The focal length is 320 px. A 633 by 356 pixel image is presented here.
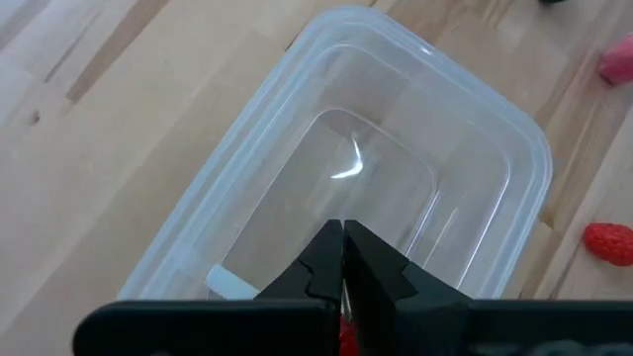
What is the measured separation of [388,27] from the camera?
0.14 metres

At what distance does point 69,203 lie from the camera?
0.16 metres

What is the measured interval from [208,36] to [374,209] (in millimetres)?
133

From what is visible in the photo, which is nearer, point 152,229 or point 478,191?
point 152,229

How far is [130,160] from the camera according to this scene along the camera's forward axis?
163 mm

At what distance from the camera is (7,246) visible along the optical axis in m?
0.15

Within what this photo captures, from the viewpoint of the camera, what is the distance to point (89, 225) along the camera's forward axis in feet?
0.52

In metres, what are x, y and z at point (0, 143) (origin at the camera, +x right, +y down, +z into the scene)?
(-0.155, -0.018, 0.155)

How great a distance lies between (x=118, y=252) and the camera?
158mm

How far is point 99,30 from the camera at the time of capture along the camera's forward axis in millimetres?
167

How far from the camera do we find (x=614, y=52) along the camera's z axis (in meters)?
0.21

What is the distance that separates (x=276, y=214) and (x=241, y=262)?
0.03m

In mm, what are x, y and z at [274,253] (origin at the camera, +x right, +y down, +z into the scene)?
(-24, 38, 169)

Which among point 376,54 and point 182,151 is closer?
point 376,54

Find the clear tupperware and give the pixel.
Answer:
[475, 159]

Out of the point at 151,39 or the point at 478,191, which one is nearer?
the point at 151,39

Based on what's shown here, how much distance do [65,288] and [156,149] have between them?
7.9cm

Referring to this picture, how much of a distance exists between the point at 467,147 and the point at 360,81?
76mm
